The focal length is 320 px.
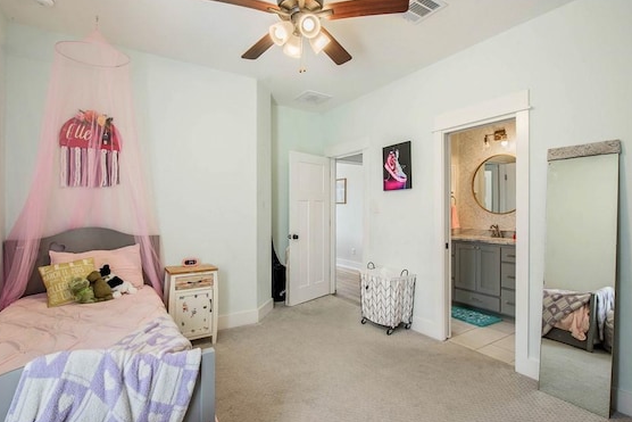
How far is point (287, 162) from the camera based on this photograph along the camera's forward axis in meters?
4.52

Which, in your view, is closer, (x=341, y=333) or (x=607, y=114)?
(x=607, y=114)

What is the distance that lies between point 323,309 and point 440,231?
5.95 ft

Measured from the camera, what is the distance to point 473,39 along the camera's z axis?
268 cm

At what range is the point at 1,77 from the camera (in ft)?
8.18

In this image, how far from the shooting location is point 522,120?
8.02 feet

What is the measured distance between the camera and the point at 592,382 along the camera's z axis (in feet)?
6.45

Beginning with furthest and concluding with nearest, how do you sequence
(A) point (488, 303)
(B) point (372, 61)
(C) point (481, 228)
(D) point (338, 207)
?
1. (D) point (338, 207)
2. (C) point (481, 228)
3. (A) point (488, 303)
4. (B) point (372, 61)

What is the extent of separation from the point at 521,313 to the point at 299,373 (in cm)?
181

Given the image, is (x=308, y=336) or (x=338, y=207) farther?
(x=338, y=207)

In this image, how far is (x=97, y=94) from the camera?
2.57 metres

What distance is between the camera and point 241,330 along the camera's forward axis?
11.0 feet

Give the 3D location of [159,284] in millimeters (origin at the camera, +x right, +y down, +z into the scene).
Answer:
(-1423, 677, 2946)

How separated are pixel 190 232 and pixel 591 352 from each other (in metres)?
3.45

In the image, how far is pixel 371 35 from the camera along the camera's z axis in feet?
8.76

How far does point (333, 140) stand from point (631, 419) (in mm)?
3957

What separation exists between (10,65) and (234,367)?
2.99 m

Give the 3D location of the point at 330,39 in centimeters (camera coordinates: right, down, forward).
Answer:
(10, -112, 207)

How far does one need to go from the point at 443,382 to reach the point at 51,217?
11.0 feet

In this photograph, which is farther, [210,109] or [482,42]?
[210,109]

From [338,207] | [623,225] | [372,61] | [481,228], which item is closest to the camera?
[623,225]

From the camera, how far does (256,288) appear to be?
3.60 meters

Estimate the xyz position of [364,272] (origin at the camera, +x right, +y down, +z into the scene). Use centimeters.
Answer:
(55, 70, 356)
